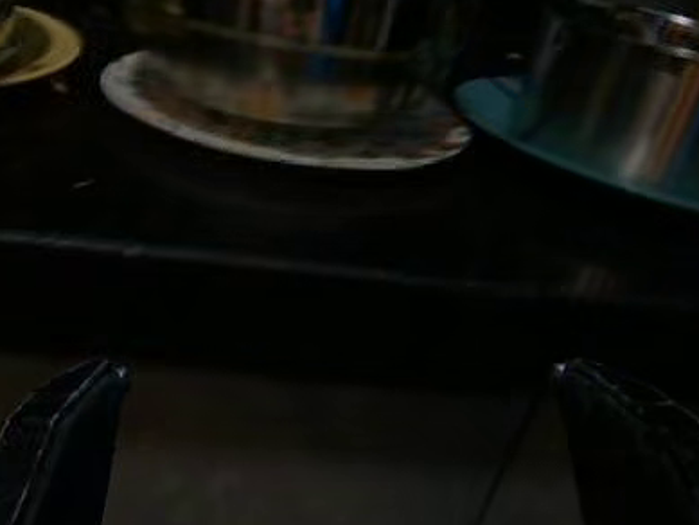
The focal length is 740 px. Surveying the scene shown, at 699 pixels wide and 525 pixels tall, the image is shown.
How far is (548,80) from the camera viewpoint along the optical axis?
0.395m

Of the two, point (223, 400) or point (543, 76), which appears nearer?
point (223, 400)

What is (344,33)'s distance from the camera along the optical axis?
30.6 cm

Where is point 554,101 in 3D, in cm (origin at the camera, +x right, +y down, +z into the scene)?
(10.3, -8.2, 38.9)

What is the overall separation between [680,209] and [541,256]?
0.107 m

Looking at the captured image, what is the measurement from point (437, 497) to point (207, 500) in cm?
10.6

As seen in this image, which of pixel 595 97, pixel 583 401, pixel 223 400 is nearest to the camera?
pixel 583 401

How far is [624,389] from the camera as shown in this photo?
9.6 cm

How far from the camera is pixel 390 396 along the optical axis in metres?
0.307

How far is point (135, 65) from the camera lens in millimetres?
392

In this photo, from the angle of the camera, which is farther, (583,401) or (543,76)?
(543,76)

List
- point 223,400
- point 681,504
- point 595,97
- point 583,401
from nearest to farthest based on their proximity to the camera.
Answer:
1. point 681,504
2. point 583,401
3. point 223,400
4. point 595,97

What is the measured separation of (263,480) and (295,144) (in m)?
0.151

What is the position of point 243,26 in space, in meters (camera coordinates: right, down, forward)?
(-0.044, -0.099, 0.308)

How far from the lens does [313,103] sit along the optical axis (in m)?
0.327

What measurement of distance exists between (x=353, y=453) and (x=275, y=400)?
4.7cm

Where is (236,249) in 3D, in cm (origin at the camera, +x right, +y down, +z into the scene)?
(-3.9, -0.5, 25.1)

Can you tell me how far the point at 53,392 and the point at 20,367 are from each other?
0.193m

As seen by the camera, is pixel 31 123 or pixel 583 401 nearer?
pixel 583 401

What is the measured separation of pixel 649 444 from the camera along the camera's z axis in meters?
0.085

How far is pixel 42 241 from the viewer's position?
233 millimetres

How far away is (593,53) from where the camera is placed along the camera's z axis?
0.369 m

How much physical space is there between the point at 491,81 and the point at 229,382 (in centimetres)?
29.7
